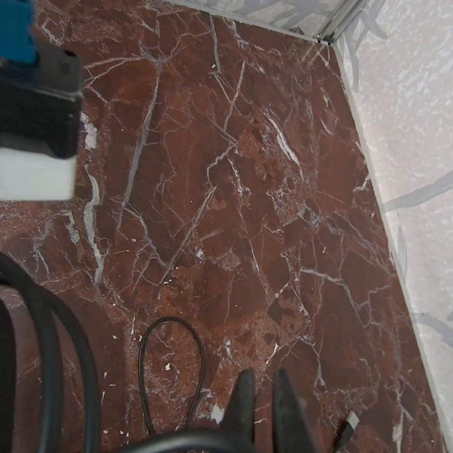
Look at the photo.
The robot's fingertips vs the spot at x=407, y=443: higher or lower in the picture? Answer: Higher
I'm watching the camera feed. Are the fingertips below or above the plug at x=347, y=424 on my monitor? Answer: Above
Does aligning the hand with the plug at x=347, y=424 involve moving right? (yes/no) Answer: Yes
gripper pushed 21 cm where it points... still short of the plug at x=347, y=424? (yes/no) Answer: No
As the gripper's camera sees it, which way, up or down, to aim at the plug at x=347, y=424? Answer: down
